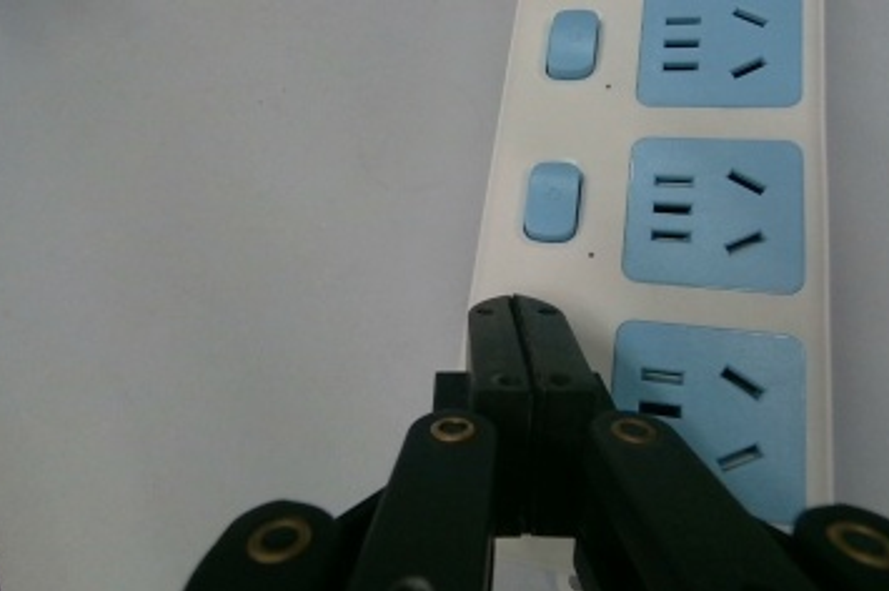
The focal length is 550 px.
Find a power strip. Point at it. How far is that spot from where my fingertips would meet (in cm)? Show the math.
Where the fingertips would meet: at (498, 332), depth ≈ 11.2 cm
Power strip: at (657, 216), depth ≈ 11.3 cm
Forward = object depth − fingertip depth = 11.3 − 11.2 = 0.1 cm
Right of the fingertips ≈ 3.3 cm
Down from the fingertips ≈ -2.4 cm
Total distance = √(forward² + right² + down²) = √(0.1² + 3.3² + (-2.4)²) = 4.1 cm
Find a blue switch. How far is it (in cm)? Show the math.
Location: (574, 26)
Edge pixels: (549, 45), (597, 45)
Apparent size = 597 − 549 = 48 px
Real size ≈ 1.1 cm
Depth = focal length × real size / apparent size = 550 × 1.1 / 48 = 12.6 cm
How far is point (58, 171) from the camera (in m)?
0.20
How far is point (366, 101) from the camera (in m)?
0.17
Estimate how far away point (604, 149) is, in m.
0.12
